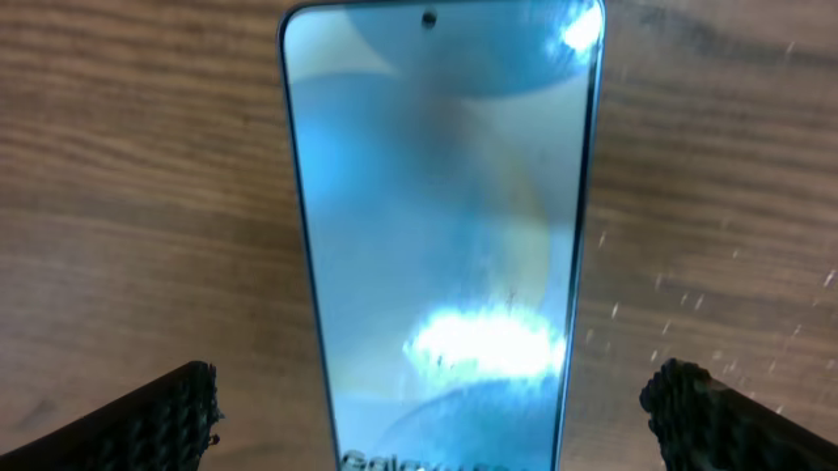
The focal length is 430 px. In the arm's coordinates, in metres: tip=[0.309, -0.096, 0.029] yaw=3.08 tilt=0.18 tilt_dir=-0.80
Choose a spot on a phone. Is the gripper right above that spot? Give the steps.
Phone: pixel (443, 90)
Spot straight below the gripper: (431, 316)
Gap right in the picture ~ 0.001 m
Gap up in the picture ~ 0.063 m
Picture right, in the arm's axes = (cos(yaw), sin(yaw)) = (cos(3.08), sin(3.08)) = (-0.998, 0.062)
Picture up, in the arm's axes = (-sin(yaw), cos(yaw)) = (-0.062, -0.998)
Move = gap right * picture right + gap up * picture up = 0.001 * (-0.998, 0.062) + 0.063 * (-0.062, -0.998) = (-0.005, -0.063) m
Target = tip + move = (0.309, -0.096) + (-0.005, -0.063) = (0.304, -0.159) m
Distance to move = sqrt((-0.005)**2 + (-0.063)**2) = 0.063 m
Lined up (within 0.02 m)? 0.063 >= 0.02, so no
